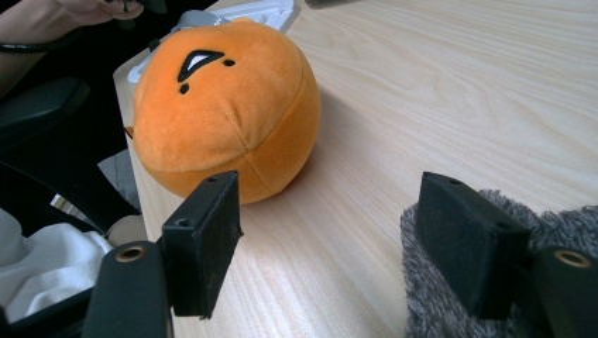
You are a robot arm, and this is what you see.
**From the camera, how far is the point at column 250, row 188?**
Approximately 0.172m.

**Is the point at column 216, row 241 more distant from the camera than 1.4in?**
yes

